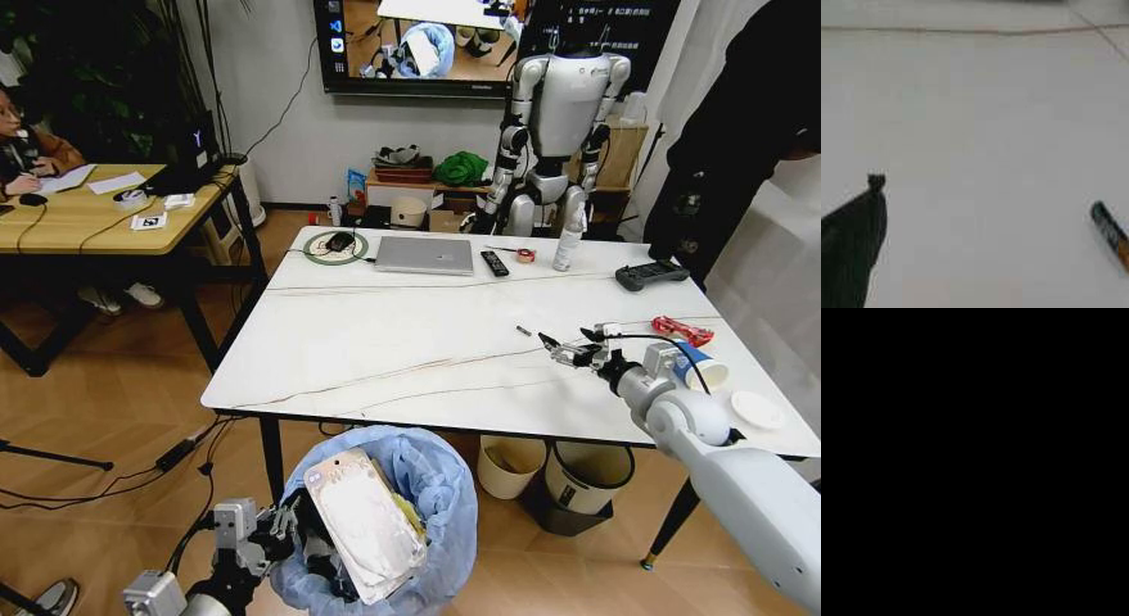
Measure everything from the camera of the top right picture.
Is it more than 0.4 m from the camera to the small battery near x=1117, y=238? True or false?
false
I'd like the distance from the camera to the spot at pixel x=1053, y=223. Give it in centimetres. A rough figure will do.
30 cm
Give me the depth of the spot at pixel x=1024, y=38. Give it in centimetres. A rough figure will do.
46 cm
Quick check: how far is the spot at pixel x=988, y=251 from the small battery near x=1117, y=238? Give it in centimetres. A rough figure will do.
8 cm
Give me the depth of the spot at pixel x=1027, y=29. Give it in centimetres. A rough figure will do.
47 cm
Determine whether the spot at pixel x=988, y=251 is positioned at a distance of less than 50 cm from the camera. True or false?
true
